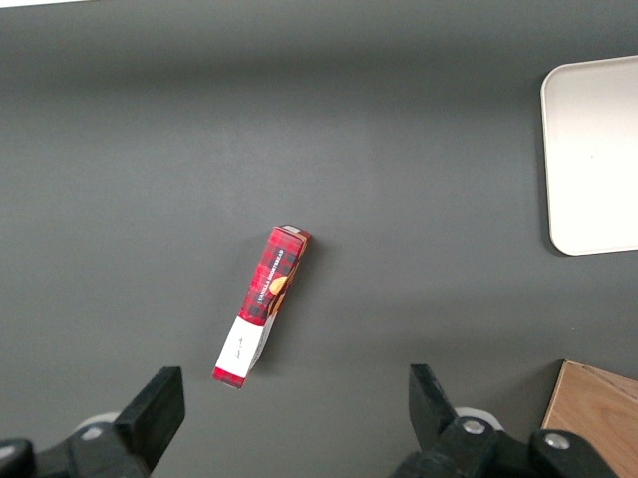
Query: Depth to point (418, 251), please. Answer in cm. Reply in plain English.
Result: It's 56 centimetres away.
Query: Range to point (479, 392)? Answer in cm. Reply in plain English.
Result: It's roughly 58 centimetres from the lens.
Query: What's the distance to point (375, 328) from the camera position? Answer in cm. Reply in plain English.
Result: Maybe 57 centimetres.
Query: depth from camera for point (315, 273)
Answer in cm. Reply in plain English.
Result: Its depth is about 57 centimetres.
Query: What's the camera's distance to point (520, 126)? Answer in cm. Reply in plain English.
Result: The depth is 55 centimetres.
